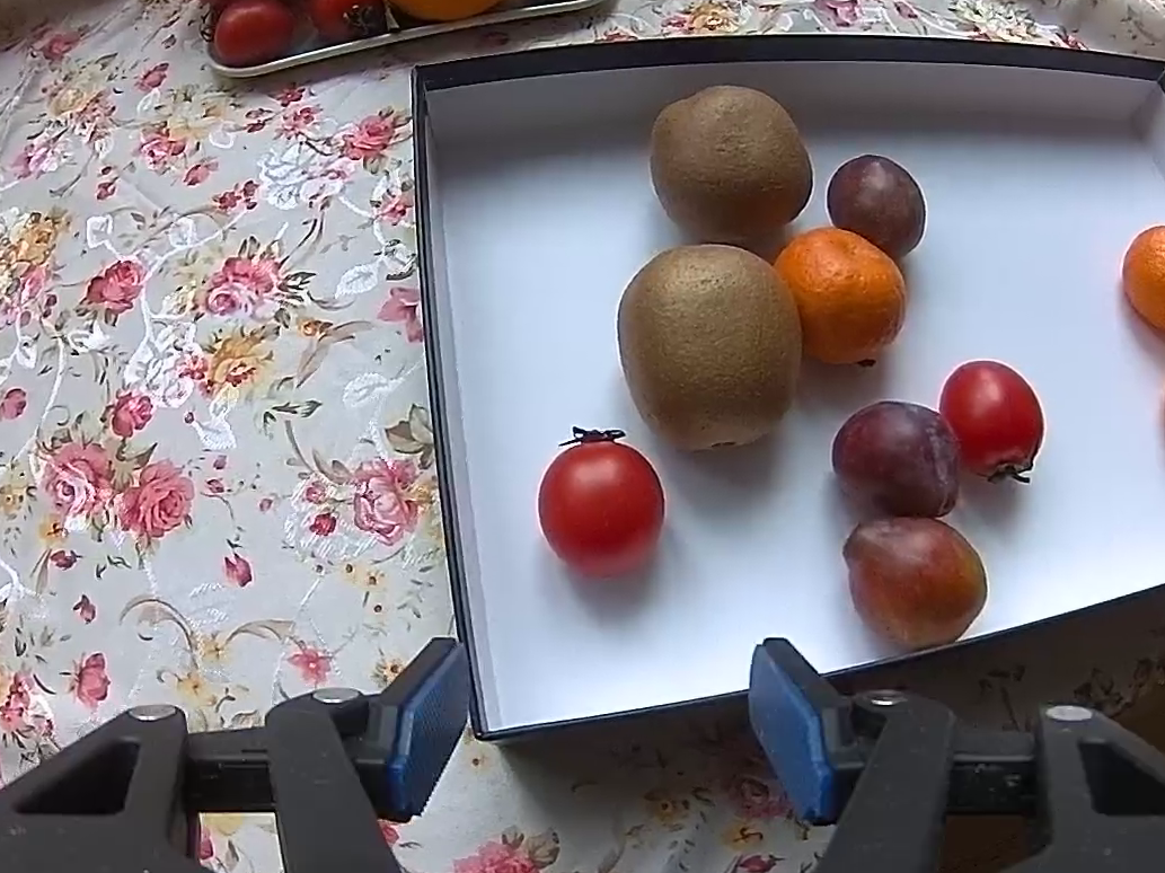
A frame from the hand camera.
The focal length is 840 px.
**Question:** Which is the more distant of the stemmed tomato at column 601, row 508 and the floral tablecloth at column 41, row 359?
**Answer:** floral tablecloth

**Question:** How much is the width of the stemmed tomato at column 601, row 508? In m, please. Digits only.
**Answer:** 0.035

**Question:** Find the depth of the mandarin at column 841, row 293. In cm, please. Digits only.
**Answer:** 23.7

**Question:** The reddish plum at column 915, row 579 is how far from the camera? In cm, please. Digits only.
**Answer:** 21.0

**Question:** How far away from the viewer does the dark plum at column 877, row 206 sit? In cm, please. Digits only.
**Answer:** 25.5

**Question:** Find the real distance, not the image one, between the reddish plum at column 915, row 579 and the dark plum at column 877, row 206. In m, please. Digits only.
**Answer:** 0.122

